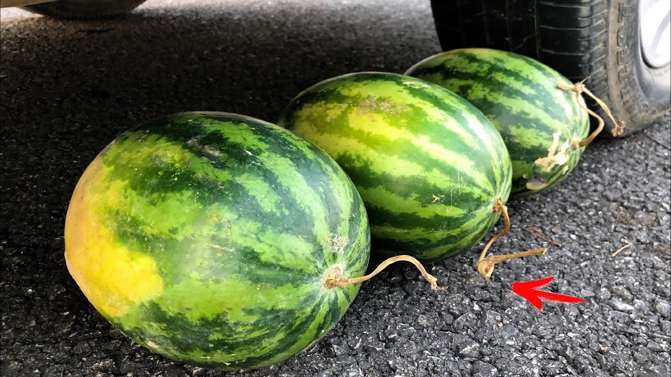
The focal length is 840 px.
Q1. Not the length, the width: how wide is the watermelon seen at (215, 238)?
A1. 19.4 cm

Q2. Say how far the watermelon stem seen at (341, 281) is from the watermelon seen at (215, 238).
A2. 10.8 cm

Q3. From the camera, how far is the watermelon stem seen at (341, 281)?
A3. 66.2 cm

